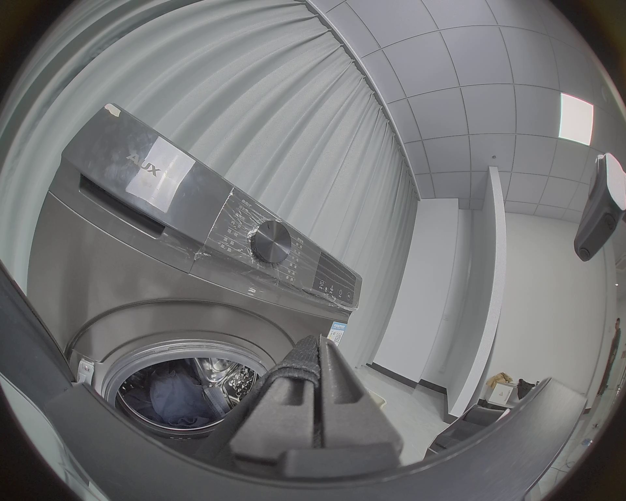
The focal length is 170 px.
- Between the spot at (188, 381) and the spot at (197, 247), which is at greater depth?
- Looks like the spot at (188, 381).
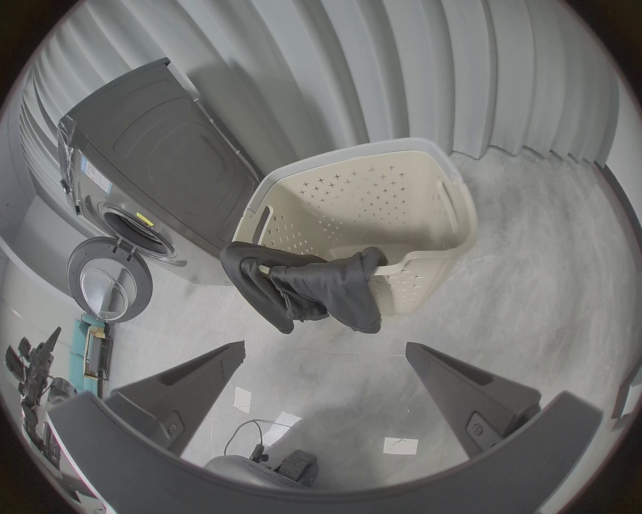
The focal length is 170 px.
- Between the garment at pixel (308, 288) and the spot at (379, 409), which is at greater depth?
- Looks like the spot at (379, 409).
